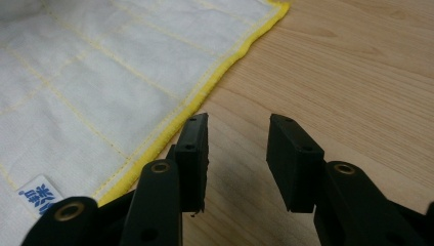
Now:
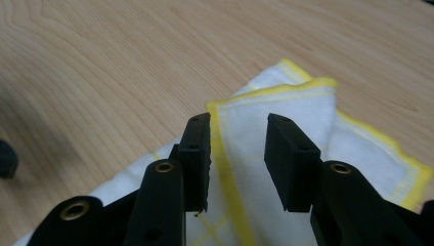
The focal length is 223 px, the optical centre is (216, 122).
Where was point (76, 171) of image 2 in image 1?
[11, 48]
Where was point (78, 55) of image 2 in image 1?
out of view
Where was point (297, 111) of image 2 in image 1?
out of view
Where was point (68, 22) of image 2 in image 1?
out of view
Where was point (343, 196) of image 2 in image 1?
on the gripper
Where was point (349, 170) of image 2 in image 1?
on the gripper
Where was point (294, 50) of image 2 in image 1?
out of view
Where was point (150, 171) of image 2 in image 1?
on the gripper
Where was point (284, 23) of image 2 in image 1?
out of view
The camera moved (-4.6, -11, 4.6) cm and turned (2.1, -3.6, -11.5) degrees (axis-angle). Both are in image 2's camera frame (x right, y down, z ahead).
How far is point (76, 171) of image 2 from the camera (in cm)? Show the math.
In image 1: (11, 48)
Lens distortion: small
With the camera's turn undone = (11, 48) rotated by (-2.1, 3.6, 11.5) degrees = (54, 25)
Parallax in y = 25 - 171 = -146 px
Pixels from centre = 25 - 122 = -97 px
Depth = (focal length * move down - pixels from centre * move ahead) / parallax = (223 * (-11) - (-97) * 4.6) / (-146) = (-2453 - (-446.2)) / (-146) = -2006.8 / (-146) = 13.7 cm
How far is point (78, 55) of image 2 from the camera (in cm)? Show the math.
In image 1: out of view, so can't triangulate
Depth: about 19.1 cm
